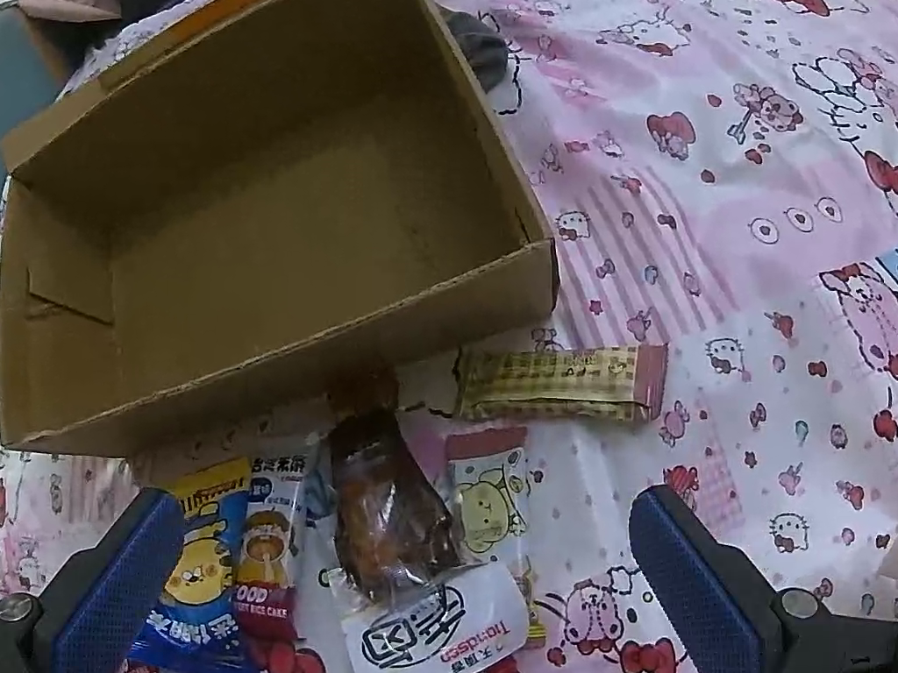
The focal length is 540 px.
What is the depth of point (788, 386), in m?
0.190
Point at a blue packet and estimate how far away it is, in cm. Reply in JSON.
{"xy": [192, 586], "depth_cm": 21.1}
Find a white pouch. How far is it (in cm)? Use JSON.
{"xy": [430, 631], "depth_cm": 18.3}
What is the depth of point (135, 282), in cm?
34.2
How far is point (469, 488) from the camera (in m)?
0.223
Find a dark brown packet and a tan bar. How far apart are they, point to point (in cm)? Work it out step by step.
Dark brown packet: pixel (387, 517), depth ≈ 20.6 cm
Tan bar: pixel (562, 382), depth ≈ 22.4 cm
Difference in the image plane ≈ 9.1 cm
Depth difference = 22.4 - 20.6 = 1.8 cm
Distance = √(difference in the image plane² + depth difference²) = √(9.1² + 1.8²) = 9.3 cm
